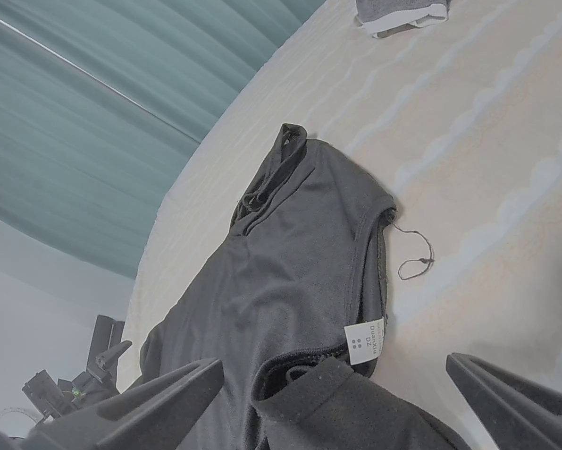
Operator: When you look at this picture and think about how far things are from the camera, which would you say is nearer, the spot at (130, 73) or the spot at (204, 250)?
Robot: spot at (204, 250)
Operator: From the camera's viewpoint, is the spot at (140, 136) closer in than the spot at (486, 38)? Reply YES or NO.
Robot: NO
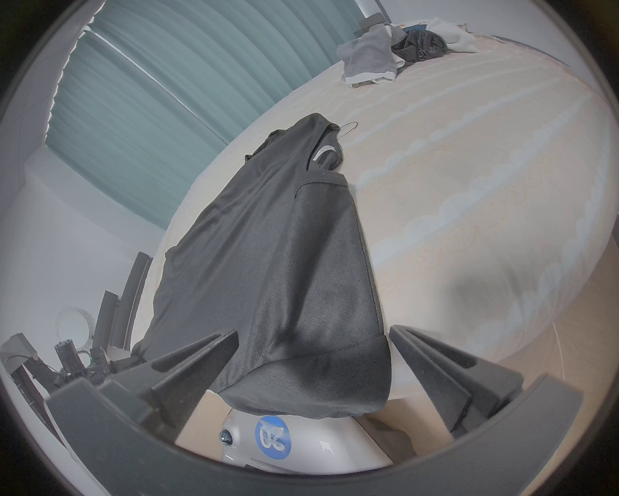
Operator: When you look at this picture and think about how far things are from the camera, which would you say is nearer, the spot at (257, 126) or the spot at (220, 149)?
Robot: spot at (257, 126)
Operator: From the camera's viewpoint, is the spot at (189, 282) closer in than the spot at (190, 332)? Reply YES or NO.
Robot: NO
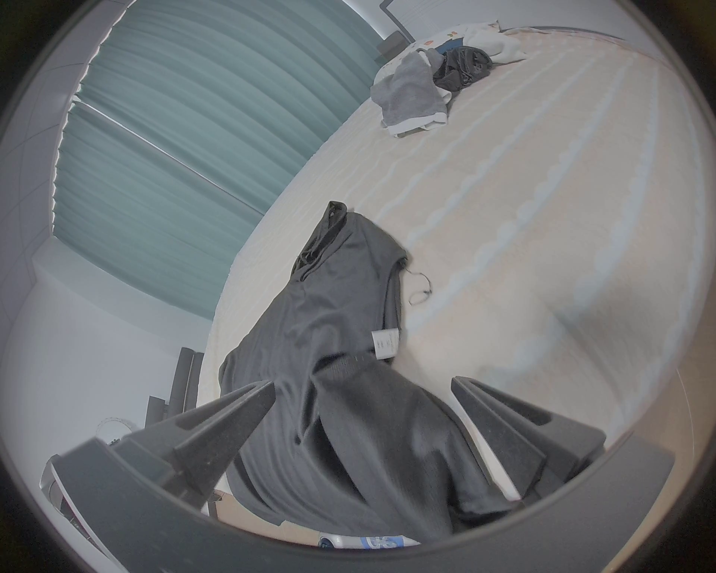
Operator: When you look at this picture and think about how far things are from the camera, which would you say is nearer, the spot at (516, 197) or the spot at (346, 115)?
Robot: spot at (516, 197)
Operator: From the camera's viewpoint, is the spot at (319, 176) closer in than the spot at (387, 298)? Reply YES or NO.
Robot: NO
